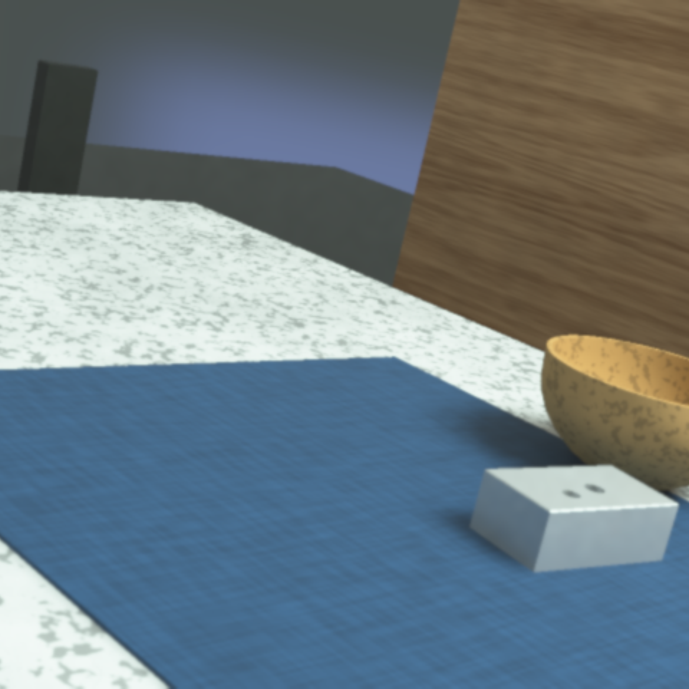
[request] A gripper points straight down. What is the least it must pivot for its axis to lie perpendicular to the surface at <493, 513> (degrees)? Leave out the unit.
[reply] 90
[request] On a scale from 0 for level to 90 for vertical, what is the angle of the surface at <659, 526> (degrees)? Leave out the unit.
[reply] 90
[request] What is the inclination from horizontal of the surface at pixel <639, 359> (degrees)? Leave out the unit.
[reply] 87
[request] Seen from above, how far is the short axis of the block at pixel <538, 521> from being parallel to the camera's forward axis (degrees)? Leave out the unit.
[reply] 34
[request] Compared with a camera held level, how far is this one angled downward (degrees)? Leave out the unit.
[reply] 14
